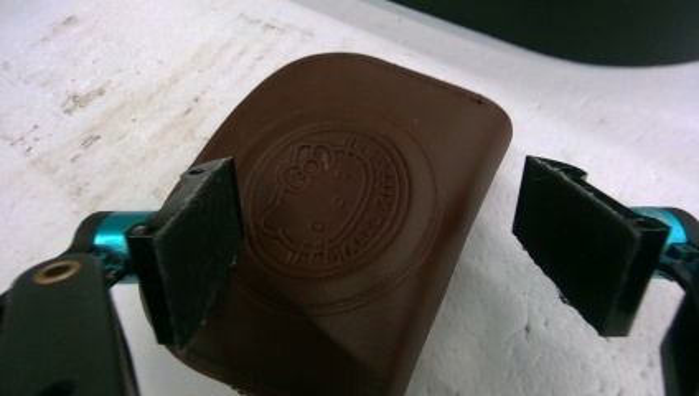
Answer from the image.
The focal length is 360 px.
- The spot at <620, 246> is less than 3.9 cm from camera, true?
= no
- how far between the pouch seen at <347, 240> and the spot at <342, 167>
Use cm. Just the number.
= 2.0
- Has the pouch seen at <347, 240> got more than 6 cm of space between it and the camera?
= yes
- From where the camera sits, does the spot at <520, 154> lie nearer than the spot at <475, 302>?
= no
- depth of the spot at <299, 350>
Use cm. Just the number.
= 8.3
